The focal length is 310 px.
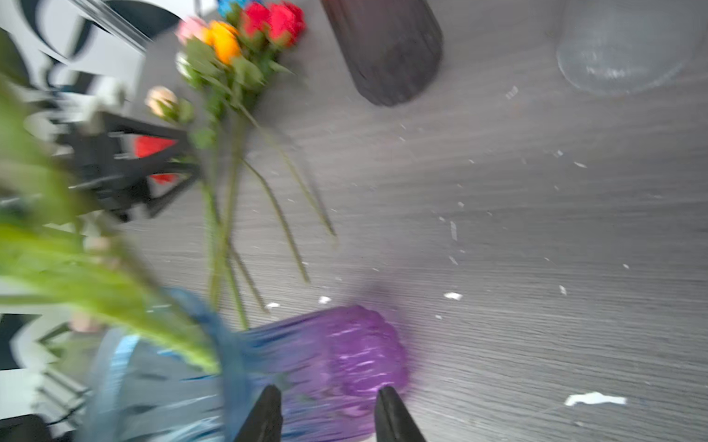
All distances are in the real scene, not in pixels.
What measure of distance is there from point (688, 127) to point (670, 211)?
0.06 metres

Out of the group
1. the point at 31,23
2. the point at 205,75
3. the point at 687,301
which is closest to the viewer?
the point at 687,301

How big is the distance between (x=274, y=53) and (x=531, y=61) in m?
0.34

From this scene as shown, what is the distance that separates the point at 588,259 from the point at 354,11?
26.2cm

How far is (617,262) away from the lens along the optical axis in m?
0.24

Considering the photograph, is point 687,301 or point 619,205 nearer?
point 687,301

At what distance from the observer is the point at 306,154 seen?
409 mm

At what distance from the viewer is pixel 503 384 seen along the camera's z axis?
0.25 metres

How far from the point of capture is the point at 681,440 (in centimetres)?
20.5

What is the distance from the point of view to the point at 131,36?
72.5cm

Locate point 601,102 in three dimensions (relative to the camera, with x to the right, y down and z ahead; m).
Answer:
(0.201, -0.090, 0.266)

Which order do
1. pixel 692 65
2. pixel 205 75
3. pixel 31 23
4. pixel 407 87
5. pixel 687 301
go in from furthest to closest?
pixel 31 23, pixel 205 75, pixel 407 87, pixel 692 65, pixel 687 301

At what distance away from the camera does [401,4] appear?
0.893 feet

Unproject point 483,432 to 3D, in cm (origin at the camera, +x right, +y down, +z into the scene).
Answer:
(10.2, 15.6, 25.3)

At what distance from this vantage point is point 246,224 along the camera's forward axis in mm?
433

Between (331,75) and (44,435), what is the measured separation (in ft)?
1.86

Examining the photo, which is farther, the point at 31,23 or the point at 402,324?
the point at 31,23

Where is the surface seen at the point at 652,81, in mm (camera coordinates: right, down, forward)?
(228, -100, 253)

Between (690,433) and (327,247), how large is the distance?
30.0 centimetres

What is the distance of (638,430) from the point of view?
21.4 centimetres

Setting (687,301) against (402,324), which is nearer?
(687,301)

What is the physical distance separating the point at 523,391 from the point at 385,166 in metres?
0.23

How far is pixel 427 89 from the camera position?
1.135ft
